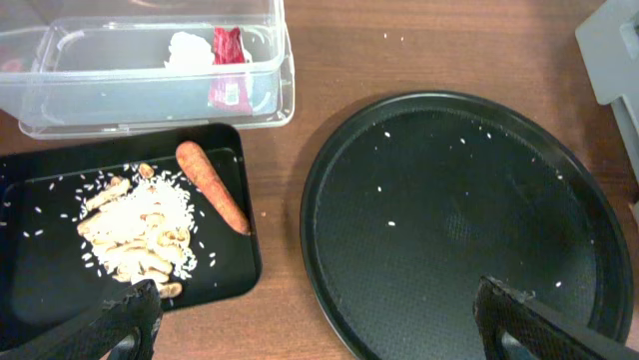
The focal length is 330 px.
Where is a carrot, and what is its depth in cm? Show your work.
Location: (194, 161)
Endpoints: (181, 143), (241, 233)
Size in the image = √((241 - 181)² + (233 - 143)²) = 108 px
Real size ≈ 11.8 cm
Distance = focal length × real size / size in the image = 330 × 11.8 / 108 = 36.1 cm
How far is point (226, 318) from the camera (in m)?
0.316
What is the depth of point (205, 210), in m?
0.355
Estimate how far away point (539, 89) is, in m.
0.477
